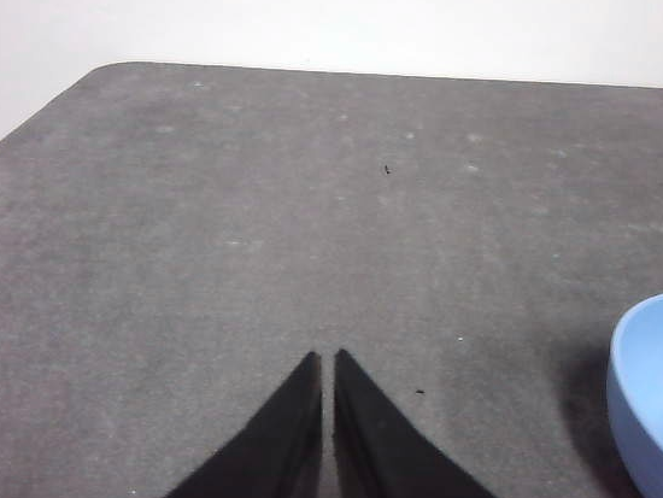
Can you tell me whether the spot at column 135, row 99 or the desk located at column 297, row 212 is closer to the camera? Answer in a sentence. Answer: Weighing the spot at column 135, row 99 against the desk located at column 297, row 212 for camera distance, the nearer is the desk located at column 297, row 212.
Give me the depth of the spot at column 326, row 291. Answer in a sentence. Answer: The estimated depth of the spot at column 326, row 291 from the camera is 334 millimetres.
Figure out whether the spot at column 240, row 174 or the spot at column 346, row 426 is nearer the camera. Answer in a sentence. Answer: Comparing the spot at column 346, row 426 with the spot at column 240, row 174, the nearer to the camera is the spot at column 346, row 426.
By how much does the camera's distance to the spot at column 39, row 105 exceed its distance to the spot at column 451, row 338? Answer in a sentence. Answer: From the viewpoint, the spot at column 39, row 105 is farther than the spot at column 451, row 338 by approximately 410 millimetres.
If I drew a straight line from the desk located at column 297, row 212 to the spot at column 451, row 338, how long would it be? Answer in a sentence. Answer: distance from the desk located at column 297, row 212 to the spot at column 451, row 338 is roughly 160 millimetres
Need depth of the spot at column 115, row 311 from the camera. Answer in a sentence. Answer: The depth at the spot at column 115, row 311 is 309 millimetres.
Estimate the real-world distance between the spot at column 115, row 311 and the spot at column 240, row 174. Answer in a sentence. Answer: The spot at column 115, row 311 and the spot at column 240, row 174 sit about 183 millimetres from each other.
